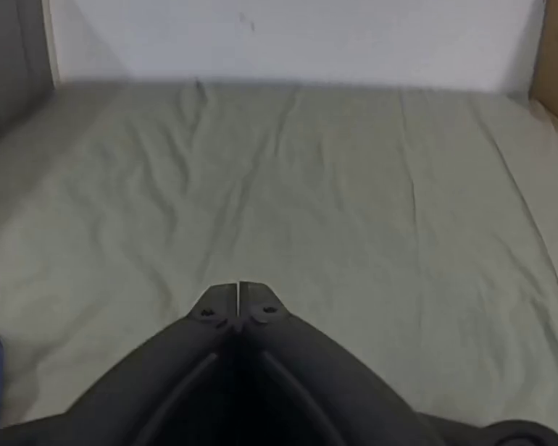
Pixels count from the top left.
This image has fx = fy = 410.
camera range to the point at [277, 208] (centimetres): 65.0
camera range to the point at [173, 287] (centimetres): 50.7
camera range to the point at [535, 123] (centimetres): 96.8
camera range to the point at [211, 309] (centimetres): 10.1
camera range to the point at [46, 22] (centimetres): 92.4
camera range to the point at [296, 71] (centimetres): 110.5
